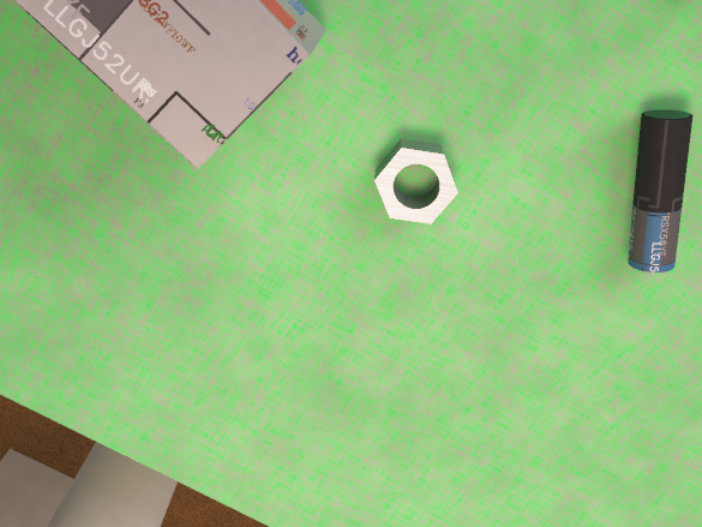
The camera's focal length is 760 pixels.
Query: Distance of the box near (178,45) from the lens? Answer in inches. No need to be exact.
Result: It's about 10in away.
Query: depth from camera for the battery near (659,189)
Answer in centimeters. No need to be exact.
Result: It's roughly 32cm from the lens.
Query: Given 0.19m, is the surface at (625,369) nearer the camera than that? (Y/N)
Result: N.
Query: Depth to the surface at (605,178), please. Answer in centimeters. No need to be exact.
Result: 34cm.
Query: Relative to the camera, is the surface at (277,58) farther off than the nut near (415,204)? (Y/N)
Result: N.
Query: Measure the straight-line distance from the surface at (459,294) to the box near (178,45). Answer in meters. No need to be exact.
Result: Looks like 0.18m.
